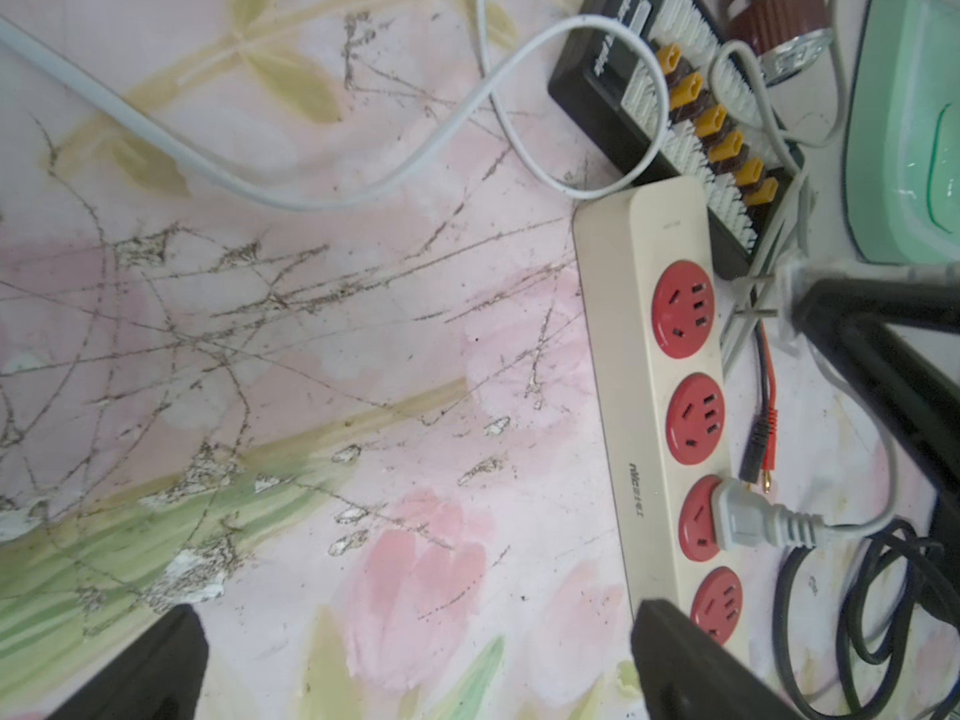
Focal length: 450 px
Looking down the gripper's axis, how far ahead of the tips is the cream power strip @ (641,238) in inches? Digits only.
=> 4.4
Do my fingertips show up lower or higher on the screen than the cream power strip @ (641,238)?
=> lower
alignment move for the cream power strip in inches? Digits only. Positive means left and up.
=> (-3.3, 2.1)
